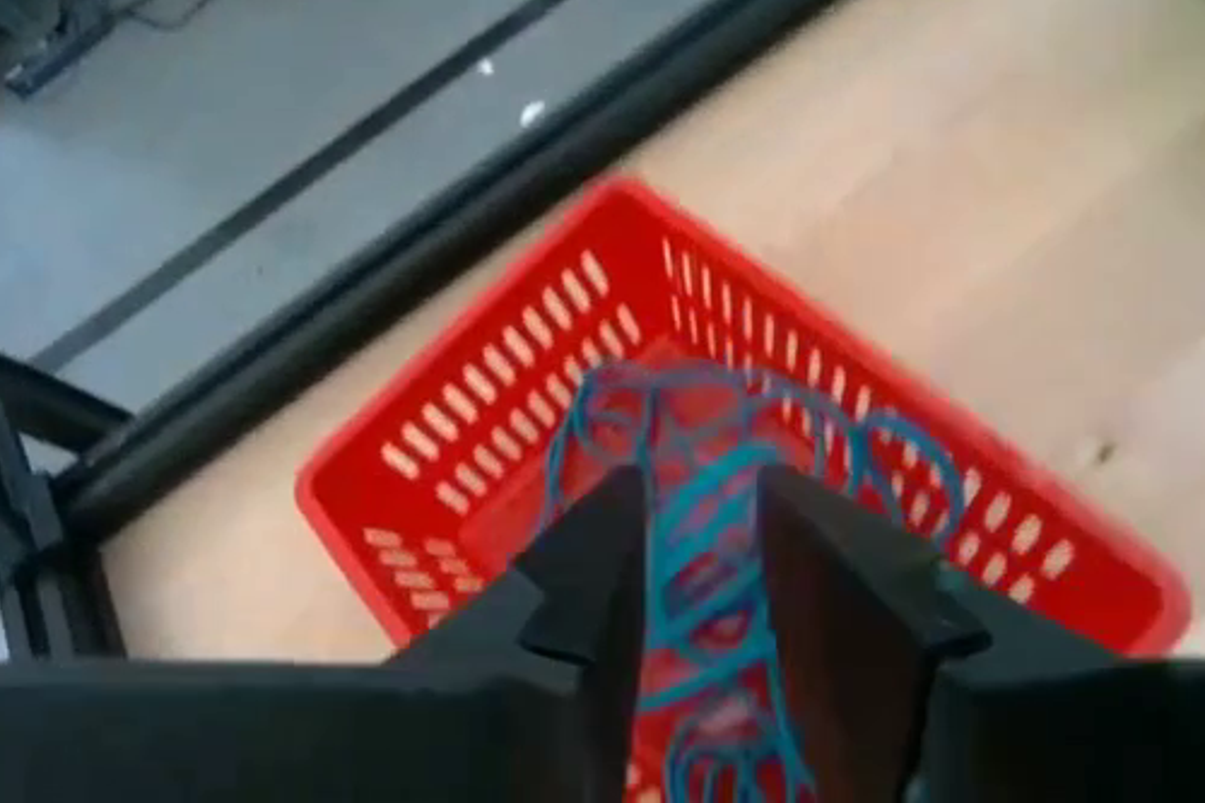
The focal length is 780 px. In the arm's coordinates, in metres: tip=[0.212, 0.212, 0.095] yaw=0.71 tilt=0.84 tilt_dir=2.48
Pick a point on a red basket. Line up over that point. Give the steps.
Red basket: pixel (483, 428)
Going straight down, the gripper lands at: (755, 628)
Offset right in the image: about -0.067 m
Offset up in the image: about 0.051 m
Image right, in the arm's axes = (cos(yaw), sin(yaw)) = (cos(0.71), sin(0.71)) = (0.758, 0.652)
Image up, in the arm's axes = (-sin(yaw), cos(yaw)) = (-0.652, 0.758)
Move = offset right * image right + offset up * image up = -0.067 * (0.758, 0.652) + 0.051 * (-0.652, 0.758) = (-0.084, -0.005) m
New position = tip + move = (0.212, 0.212) + (-0.084, -0.005) = (0.128, 0.207) m
Distance to move = sqrt((-0.084)^2 + (-0.005)^2) = 0.084 m
Lined up already (within 0.02 m)? 0.084 >= 0.02, so no
